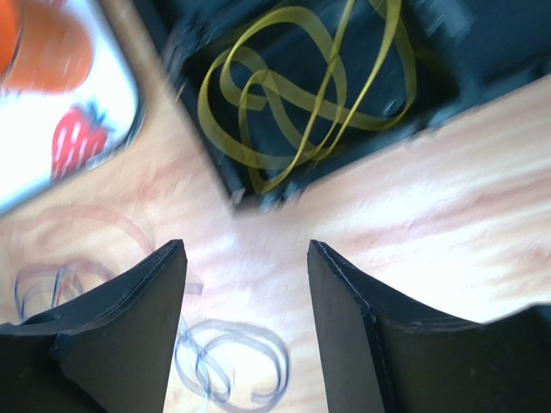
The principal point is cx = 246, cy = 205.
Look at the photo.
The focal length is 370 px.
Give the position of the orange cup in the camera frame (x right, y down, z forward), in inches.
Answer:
(-6.7, -4.5, 10.3)
